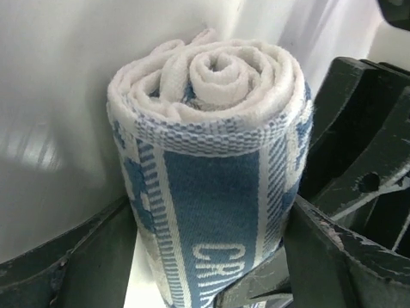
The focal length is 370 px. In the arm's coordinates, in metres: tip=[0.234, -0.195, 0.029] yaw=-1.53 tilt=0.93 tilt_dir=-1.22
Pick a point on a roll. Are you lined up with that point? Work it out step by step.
Roll: pixel (211, 137)
Spot straight below the gripper: (162, 177)
Gap right in the image ~ -0.023 m (measured parallel to the ground, though from here the point appears right of the landing spot)
Gap up in the image ~ 0.051 m
Image right, in the arm's axes = (cos(yaw), sin(yaw)) = (cos(-1.53), sin(-1.53)) = (0.041, -0.999)
Image up, in the arm's axes = (-sin(yaw), cos(yaw)) = (0.999, 0.041)
Move = gap right * image right + gap up * image up = -0.023 * (0.041, -0.999) + 0.051 * (0.999, 0.041) = (0.050, 0.025) m
Target = tip + move = (0.234, -0.195) + (0.050, 0.025) = (0.284, -0.170) m
Distance to move = sqrt(0.050**2 + 0.025**2) = 0.056 m
Lined up (within 0.02 m)? 0.056 >= 0.02, so no
